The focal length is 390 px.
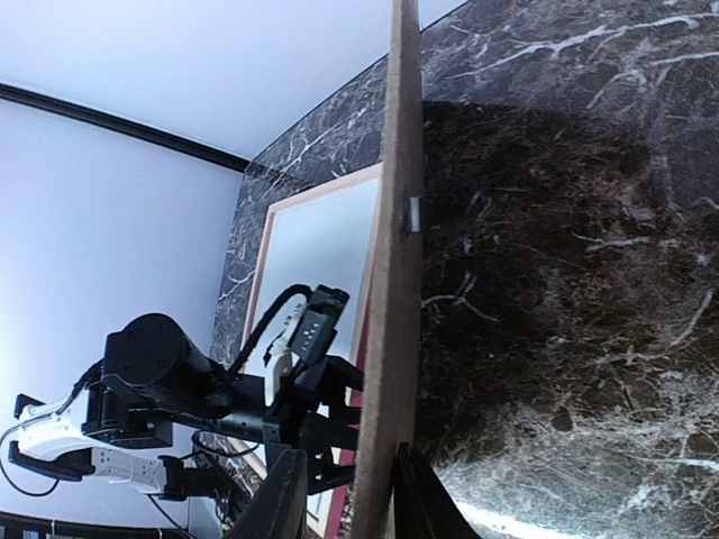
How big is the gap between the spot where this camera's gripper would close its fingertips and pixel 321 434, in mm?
154

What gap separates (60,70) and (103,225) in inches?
15.09

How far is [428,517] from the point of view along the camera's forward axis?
62 millimetres

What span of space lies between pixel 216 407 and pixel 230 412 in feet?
0.04

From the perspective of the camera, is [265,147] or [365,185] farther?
[265,147]

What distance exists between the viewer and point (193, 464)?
71.9cm

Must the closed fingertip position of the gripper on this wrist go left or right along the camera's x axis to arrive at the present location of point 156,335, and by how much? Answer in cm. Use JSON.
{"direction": "left", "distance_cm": 13.2}

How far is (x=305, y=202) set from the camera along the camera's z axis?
0.59 m

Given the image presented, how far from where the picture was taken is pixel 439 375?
31.9 centimetres

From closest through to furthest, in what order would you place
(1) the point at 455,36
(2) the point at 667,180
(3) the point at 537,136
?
(2) the point at 667,180 < (3) the point at 537,136 < (1) the point at 455,36

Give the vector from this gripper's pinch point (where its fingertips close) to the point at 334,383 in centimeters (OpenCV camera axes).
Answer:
(-1.3, 4.5, 22.5)

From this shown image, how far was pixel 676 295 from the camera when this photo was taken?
6.91 inches

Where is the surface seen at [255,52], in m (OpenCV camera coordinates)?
(-0.162, -0.375, 0.576)

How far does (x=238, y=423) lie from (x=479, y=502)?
198 millimetres

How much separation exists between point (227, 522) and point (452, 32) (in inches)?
34.48

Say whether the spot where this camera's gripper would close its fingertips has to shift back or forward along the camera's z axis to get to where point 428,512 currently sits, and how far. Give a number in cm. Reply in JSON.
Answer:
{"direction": "back", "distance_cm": 3.0}

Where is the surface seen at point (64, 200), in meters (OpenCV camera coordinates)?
(-0.674, -0.165, 0.729)

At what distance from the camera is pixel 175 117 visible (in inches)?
31.40

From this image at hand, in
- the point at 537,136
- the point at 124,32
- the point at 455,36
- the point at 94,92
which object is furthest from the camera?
the point at 94,92

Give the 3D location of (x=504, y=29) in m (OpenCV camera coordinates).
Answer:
(0.166, -0.256, 0.332)

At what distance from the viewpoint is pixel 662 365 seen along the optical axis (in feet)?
0.57

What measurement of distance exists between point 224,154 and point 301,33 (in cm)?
51.8

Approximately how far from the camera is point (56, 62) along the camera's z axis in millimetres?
567

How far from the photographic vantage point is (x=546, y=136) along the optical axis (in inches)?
10.93

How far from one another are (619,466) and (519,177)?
0.23 metres

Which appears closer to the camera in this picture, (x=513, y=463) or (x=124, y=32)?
(x=513, y=463)

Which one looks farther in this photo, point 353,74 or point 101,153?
point 101,153
